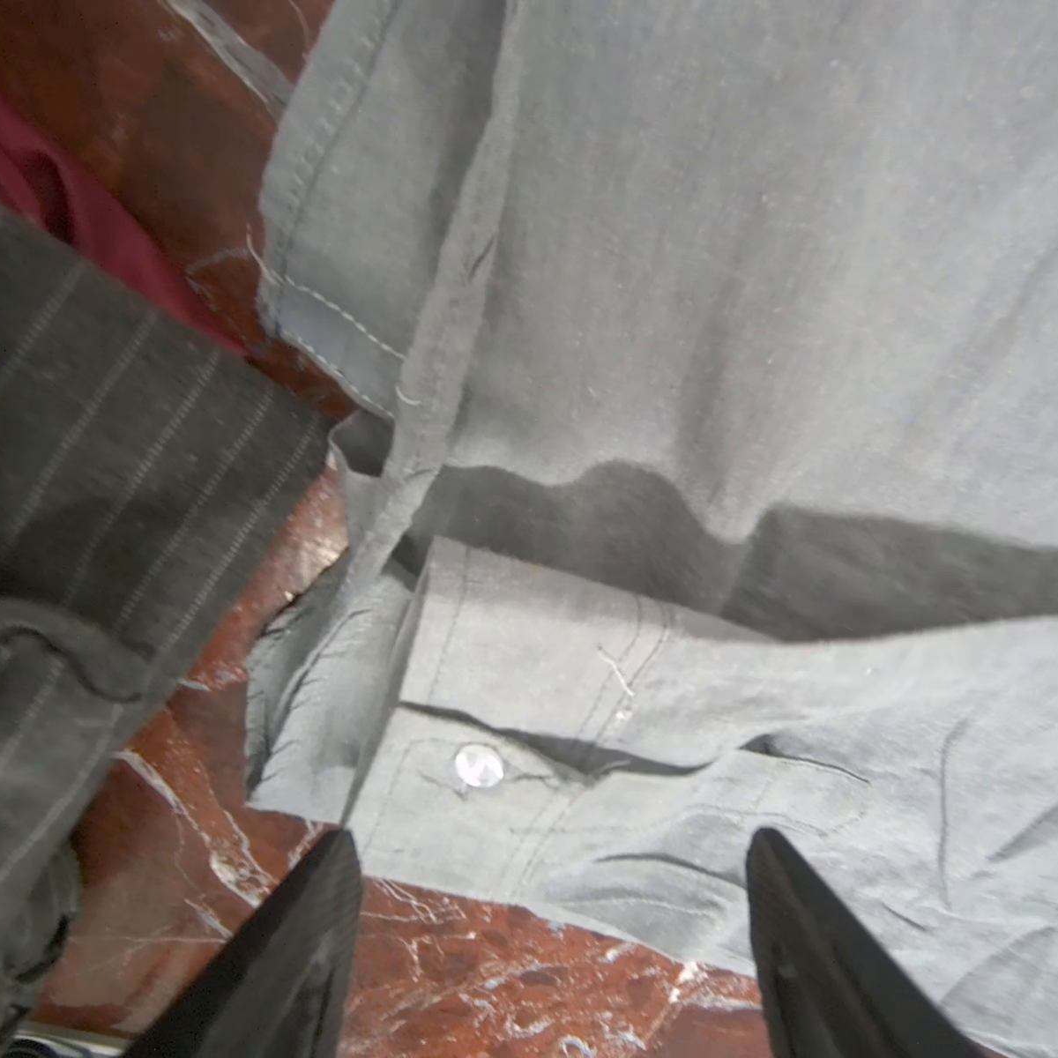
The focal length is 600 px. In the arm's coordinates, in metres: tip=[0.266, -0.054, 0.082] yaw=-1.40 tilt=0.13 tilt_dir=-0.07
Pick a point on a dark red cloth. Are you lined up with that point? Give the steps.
Dark red cloth: pixel (11, 156)
Spot straight below the gripper: (540, 670)
Gap right in the picture ≈ -0.098 m
Gap up in the picture ≈ 0.104 m
Picture right, in the arm's axes = (cos(yaw), sin(yaw)) = (cos(-1.40), sin(-1.40)) = (0.170, -0.985)
Picture up, in the arm's axes = (-sin(yaw), cos(yaw)) = (0.985, 0.170)
Move = gap right * picture right + gap up * picture up = -0.098 * (0.170, -0.985) + 0.104 * (0.985, 0.170) = (0.086, 0.114) m
Target = tip + move = (0.266, -0.054) + (0.086, 0.114) = (0.352, 0.060) m
Distance to move = sqrt(0.086^2 + 0.114^2) = 0.143 m
Lined up (within 0.02 m)? 0.143 >= 0.02, so no
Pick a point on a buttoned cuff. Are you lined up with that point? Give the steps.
Buttoned cuff: pixel (580, 725)
Spot straight below the gripper: (540, 670)
Gap right in the picture ≈ 0.010 m
Gap up in the picture ≈ -0.017 m
Picture right, in the arm's axes = (cos(yaw), sin(yaw)) = (cos(-1.40), sin(-1.40)) = (0.170, -0.985)
Picture up, in the arm's axes = (-sin(yaw), cos(yaw)) = (0.985, 0.170)
Move = gap right * picture right + gap up * picture up = 0.010 * (0.170, -0.985) + (-0.017) * (0.985, 0.170) = (-0.015, -0.013) m
Target = tip + move = (0.266, -0.054) + (-0.015, -0.013) = (0.251, -0.067) m
Distance to move = sqrt((-0.015)^2 + (-0.013)^2) = 0.01985 m
Lined up (within 0.02 m)? 0.01985 < 0.02, so yes
